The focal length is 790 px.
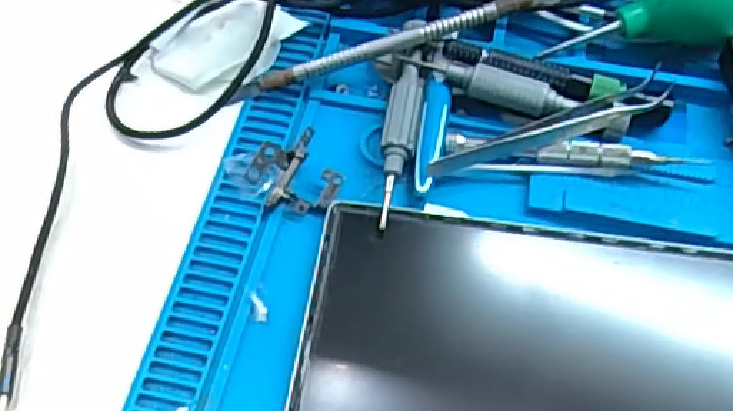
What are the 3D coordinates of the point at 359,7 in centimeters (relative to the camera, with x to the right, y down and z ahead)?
(-0.4, -10.0, 40.4)

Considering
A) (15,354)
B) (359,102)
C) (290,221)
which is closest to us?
(15,354)

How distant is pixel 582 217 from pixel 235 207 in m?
0.150

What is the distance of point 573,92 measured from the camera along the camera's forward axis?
0.363 metres

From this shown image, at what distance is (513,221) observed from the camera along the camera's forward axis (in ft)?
1.111

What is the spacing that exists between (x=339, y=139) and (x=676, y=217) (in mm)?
151

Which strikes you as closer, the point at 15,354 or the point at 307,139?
the point at 15,354

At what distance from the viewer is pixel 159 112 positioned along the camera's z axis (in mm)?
378

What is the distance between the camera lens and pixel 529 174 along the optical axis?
35.2cm

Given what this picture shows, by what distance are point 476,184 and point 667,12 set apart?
123 millimetres

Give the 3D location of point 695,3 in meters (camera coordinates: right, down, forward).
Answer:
(0.151, -0.093, 0.361)

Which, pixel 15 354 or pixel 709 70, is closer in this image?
pixel 15 354

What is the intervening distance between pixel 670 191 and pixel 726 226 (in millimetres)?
27

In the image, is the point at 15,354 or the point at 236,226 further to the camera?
the point at 236,226

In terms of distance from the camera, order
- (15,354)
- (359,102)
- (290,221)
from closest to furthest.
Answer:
(15,354)
(290,221)
(359,102)

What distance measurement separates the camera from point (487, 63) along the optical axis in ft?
1.199

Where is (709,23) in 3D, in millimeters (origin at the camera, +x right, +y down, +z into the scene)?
(160, -85, 367)

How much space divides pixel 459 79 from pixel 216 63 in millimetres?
115

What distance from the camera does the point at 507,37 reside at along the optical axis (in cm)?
39.4

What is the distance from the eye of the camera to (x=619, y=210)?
1.103 feet

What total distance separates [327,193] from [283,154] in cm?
2.7

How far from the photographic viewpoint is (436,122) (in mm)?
356

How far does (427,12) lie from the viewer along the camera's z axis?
1.312 ft
